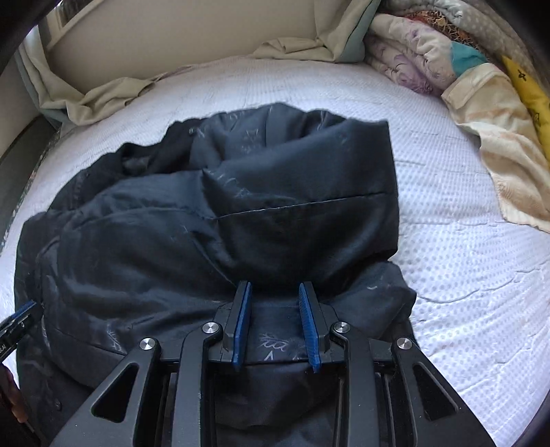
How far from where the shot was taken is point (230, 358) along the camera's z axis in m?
0.06

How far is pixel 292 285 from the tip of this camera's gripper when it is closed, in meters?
0.02

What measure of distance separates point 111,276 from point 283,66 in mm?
552

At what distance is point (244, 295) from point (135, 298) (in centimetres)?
6.6

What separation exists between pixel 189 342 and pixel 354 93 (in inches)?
15.53

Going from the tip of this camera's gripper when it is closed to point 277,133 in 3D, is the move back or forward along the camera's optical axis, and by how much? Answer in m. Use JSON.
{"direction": "forward", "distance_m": 0.029}

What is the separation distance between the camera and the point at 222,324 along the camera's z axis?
0.08m

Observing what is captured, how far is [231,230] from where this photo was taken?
109mm

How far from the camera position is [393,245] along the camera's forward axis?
10.7 cm

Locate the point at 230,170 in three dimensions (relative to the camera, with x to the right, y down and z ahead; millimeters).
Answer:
(-24, -39, 117)

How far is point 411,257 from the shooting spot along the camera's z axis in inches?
5.40

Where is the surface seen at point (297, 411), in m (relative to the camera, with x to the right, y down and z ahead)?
(0.011, 0.080, 0.072)

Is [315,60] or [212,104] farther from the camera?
[315,60]

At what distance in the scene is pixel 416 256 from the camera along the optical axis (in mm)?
137

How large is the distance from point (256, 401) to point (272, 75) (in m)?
0.51

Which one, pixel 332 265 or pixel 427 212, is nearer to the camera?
pixel 332 265

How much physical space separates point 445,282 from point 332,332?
0.398ft

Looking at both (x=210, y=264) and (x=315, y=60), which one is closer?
(x=210, y=264)

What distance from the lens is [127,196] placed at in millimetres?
123

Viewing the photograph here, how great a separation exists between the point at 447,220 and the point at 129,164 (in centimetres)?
37.9

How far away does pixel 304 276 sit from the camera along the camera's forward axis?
11.0 centimetres

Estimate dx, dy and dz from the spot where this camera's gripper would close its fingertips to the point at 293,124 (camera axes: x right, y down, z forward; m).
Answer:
(0.017, -0.132, 0.033)

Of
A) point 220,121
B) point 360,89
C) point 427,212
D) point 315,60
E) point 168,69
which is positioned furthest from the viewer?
point 168,69

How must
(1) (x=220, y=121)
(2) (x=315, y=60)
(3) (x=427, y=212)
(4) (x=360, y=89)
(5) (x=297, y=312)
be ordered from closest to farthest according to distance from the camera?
(5) (x=297, y=312), (3) (x=427, y=212), (1) (x=220, y=121), (4) (x=360, y=89), (2) (x=315, y=60)

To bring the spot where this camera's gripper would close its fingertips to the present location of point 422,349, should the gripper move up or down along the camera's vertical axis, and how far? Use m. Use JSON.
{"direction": "down", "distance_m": 0.040}

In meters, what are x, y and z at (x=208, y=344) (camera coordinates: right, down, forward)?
(-0.023, 0.039, 0.066)

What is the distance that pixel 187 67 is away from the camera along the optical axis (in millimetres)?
523
